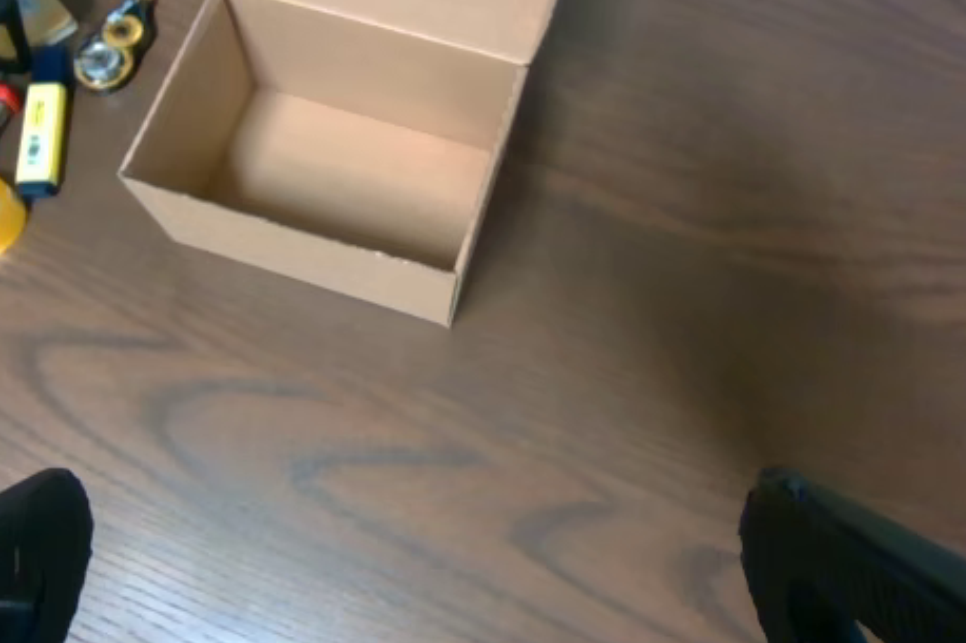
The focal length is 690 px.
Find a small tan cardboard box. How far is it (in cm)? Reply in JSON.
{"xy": [311, 167], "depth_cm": 47.3}
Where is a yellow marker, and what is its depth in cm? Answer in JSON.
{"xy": [39, 176], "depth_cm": 45.6}
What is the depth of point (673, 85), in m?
0.49
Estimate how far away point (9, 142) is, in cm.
48.2
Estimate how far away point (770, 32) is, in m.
0.51
